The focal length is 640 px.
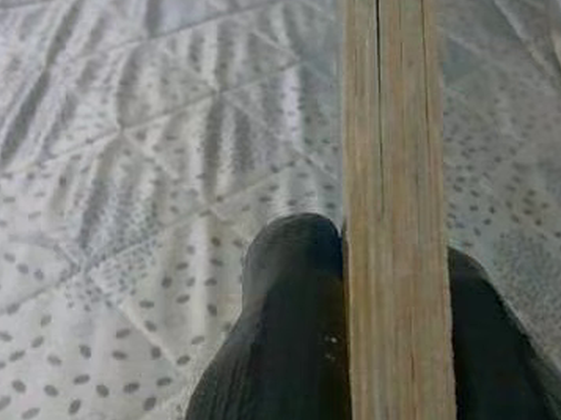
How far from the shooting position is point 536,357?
0.221ft

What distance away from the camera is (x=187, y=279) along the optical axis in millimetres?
399

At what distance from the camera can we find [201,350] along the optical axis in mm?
366

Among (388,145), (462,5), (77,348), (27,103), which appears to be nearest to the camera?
(388,145)

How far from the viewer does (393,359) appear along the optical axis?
2.37 inches

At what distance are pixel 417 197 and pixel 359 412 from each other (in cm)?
2.2

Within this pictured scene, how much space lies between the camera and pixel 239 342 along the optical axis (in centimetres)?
7.2

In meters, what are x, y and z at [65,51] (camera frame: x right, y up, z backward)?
(-0.179, 0.133, -0.546)

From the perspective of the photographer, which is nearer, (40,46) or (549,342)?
(549,342)

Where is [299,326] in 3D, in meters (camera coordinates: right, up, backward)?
(0.002, -0.012, -0.068)

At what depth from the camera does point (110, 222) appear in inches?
16.63

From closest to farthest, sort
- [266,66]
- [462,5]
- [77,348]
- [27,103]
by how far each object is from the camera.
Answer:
1. [77,348]
2. [27,103]
3. [266,66]
4. [462,5]

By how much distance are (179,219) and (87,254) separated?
0.064 meters

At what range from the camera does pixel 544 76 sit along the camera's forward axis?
662mm

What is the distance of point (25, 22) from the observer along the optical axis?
0.568 meters

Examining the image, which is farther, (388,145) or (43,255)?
(43,255)

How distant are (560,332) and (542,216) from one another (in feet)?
0.382

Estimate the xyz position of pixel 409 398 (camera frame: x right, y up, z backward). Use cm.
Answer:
(1.2, -1.8, -5.9)

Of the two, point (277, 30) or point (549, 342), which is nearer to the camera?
point (549, 342)

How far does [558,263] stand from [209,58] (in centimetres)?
34.1

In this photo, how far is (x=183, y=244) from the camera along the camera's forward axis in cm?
41.8

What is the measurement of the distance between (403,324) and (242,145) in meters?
0.443

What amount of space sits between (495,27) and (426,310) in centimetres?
73.3
